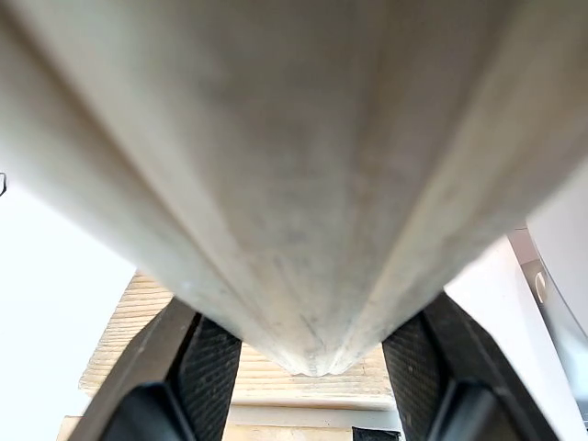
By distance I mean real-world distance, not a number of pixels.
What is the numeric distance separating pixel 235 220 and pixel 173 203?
1.0 cm

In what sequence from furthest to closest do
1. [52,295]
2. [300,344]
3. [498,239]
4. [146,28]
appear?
1. [52,295]
2. [300,344]
3. [498,239]
4. [146,28]

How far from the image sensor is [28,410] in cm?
22.1

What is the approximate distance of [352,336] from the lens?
0.073 meters

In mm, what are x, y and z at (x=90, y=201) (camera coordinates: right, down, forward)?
(-35, -6, 47)

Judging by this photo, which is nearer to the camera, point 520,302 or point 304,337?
point 304,337

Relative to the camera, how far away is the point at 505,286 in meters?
0.214

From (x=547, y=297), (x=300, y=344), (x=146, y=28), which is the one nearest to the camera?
(x=146, y=28)

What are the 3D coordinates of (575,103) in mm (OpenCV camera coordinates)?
(37, -18, 37)

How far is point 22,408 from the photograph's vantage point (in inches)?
8.75

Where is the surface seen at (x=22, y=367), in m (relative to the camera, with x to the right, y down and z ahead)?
(-0.252, 0.117, 0.247)

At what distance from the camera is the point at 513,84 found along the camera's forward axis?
0.035m

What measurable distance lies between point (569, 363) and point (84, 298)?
0.410 meters

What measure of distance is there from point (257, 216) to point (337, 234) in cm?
1.4

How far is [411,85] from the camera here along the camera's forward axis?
3.4cm

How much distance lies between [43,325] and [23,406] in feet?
0.252

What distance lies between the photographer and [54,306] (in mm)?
286

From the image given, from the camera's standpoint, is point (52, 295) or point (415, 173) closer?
point (415, 173)

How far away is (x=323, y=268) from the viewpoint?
53mm

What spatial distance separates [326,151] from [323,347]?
0.058 metres

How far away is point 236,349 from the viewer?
7.8cm

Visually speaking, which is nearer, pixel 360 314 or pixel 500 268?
pixel 360 314

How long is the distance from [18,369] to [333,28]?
366 millimetres
